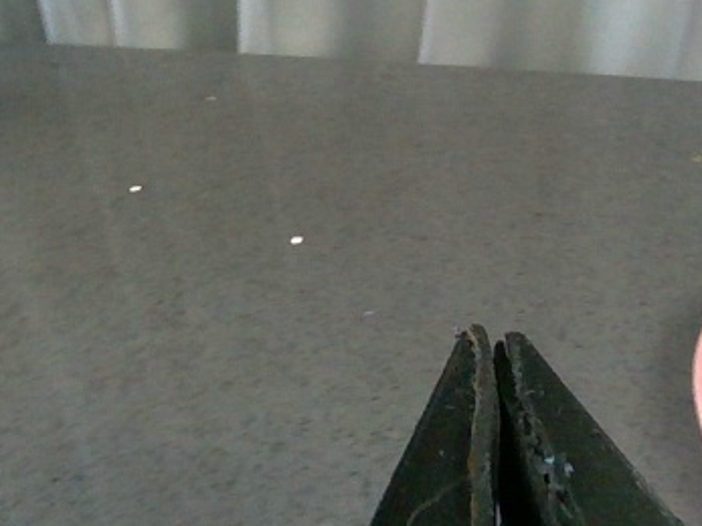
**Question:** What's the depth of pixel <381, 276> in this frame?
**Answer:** 45.7cm

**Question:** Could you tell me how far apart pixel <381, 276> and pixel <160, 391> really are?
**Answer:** 13.4cm

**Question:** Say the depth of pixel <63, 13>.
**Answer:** 69.3cm

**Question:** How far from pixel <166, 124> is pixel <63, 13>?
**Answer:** 17.4cm

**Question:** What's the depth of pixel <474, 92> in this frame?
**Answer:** 63.5cm

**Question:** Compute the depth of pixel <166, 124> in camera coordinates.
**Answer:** 61.2cm

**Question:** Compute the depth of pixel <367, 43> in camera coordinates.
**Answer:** 67.8cm

